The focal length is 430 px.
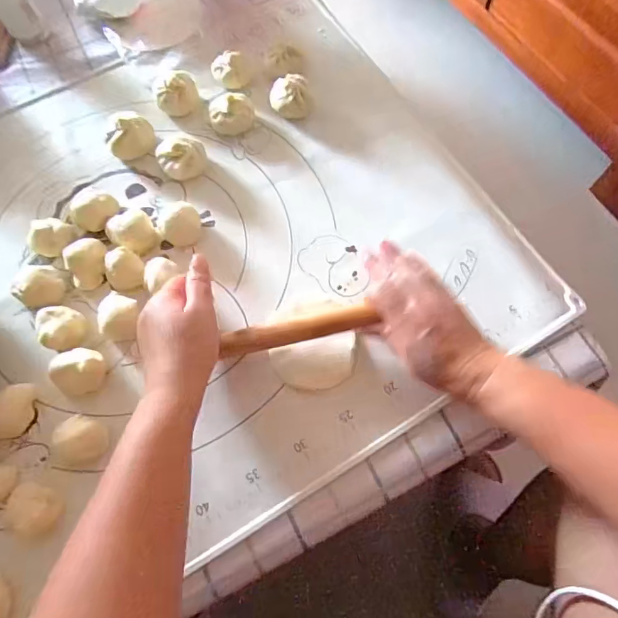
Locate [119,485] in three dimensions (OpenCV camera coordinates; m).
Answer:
(-0.121, 0.113, 0.276)

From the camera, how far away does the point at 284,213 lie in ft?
1.597

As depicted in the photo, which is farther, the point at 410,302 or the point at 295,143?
the point at 295,143

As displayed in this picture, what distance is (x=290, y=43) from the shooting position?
1.897 ft

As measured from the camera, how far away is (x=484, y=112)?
1.222 meters

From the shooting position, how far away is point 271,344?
41.4cm

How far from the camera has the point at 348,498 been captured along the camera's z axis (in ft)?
1.246

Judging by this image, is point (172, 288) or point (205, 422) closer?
point (172, 288)

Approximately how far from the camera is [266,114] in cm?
53.8

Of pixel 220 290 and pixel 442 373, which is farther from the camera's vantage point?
pixel 220 290

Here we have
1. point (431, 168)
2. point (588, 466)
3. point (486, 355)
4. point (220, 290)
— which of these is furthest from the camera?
point (431, 168)

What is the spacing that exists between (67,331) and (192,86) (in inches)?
13.04

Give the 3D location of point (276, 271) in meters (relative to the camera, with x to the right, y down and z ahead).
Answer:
(-0.035, -0.040, 0.464)

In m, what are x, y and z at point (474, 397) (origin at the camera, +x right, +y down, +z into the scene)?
(0.132, 0.071, 0.344)

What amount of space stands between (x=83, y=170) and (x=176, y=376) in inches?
13.54

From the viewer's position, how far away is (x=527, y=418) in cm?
32.0

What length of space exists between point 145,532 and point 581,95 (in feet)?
3.861

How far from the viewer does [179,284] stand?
362 mm

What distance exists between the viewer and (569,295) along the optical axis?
450mm

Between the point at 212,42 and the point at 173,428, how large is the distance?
53.0 centimetres

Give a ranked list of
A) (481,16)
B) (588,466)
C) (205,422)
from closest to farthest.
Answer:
(588,466) < (205,422) < (481,16)

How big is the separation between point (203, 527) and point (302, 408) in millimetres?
132

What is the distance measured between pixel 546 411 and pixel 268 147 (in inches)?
16.02
